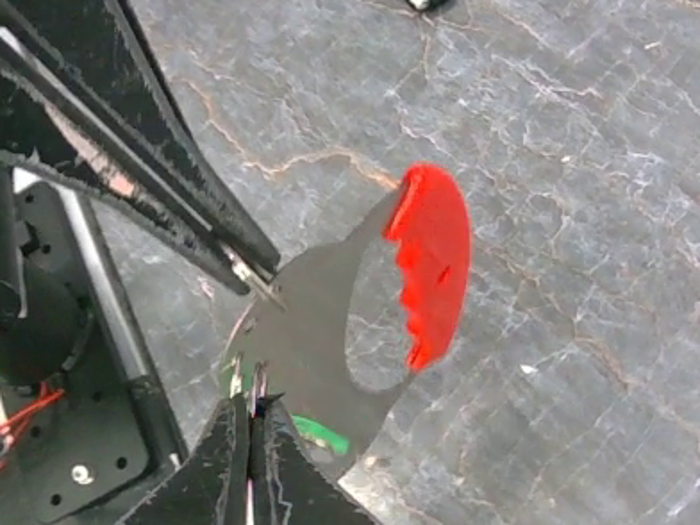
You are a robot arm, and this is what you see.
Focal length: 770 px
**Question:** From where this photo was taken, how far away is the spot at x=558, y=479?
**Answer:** approx. 33.0 cm

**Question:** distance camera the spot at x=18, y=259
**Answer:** approx. 32.2 cm

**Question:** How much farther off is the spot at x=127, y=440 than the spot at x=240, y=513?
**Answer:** approx. 28.3 cm

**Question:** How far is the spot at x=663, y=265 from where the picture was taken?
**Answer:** approx. 35.8 cm

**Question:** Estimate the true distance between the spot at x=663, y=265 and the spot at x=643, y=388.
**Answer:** approx. 5.7 cm

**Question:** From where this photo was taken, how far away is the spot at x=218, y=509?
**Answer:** approx. 8.7 cm

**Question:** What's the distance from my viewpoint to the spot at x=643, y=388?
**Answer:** approx. 33.8 cm

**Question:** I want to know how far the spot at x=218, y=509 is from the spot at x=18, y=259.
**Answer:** approx. 26.9 cm

